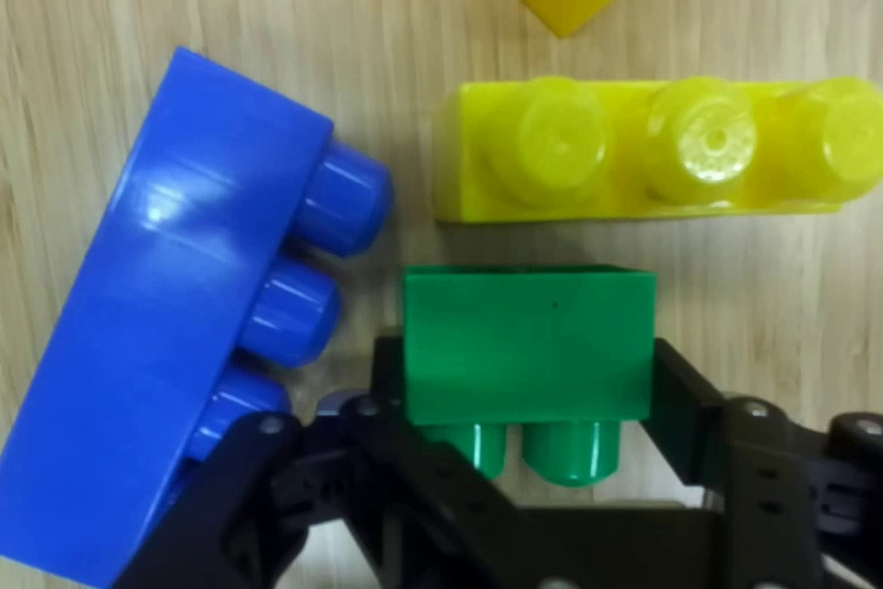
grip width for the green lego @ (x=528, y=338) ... 59mm
